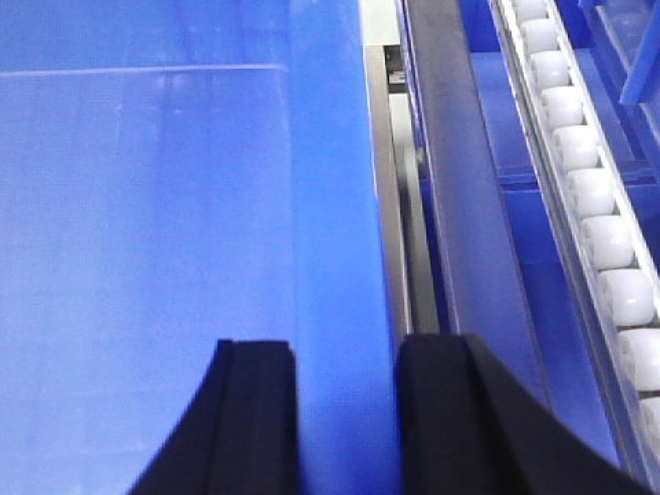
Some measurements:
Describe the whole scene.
A wrist or gripper camera looks at large, smooth blue surfaces, with two black gripper fingers at the bottom. On the right, a grey metal rail runs beside a line of white rollers, with more blue surfaces around them.
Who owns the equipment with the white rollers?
Can't tell from the photo.
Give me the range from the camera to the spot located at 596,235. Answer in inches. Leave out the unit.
15.8
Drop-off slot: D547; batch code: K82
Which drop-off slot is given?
The drop-off slot is D547.
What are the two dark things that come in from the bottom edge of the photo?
The gripper's fingers.
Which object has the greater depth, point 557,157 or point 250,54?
point 557,157
